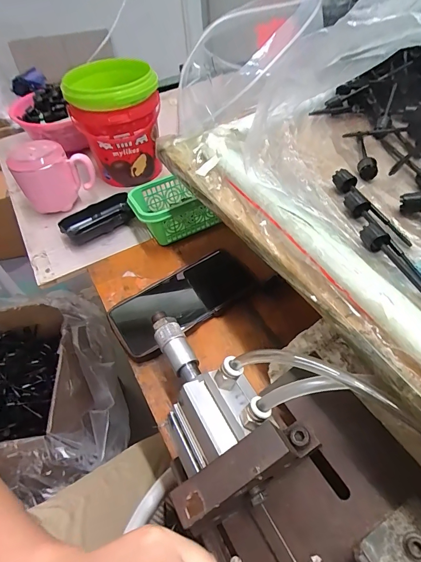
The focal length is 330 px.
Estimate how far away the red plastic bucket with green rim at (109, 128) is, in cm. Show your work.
Edge pixels: (115, 58), (115, 187)
True span ~ 21.0 cm
Span in the image = 187 - 58 = 129 px
Depth = focal length * true span / span in the image = 330 * 21.0 / 129 = 53.7 cm
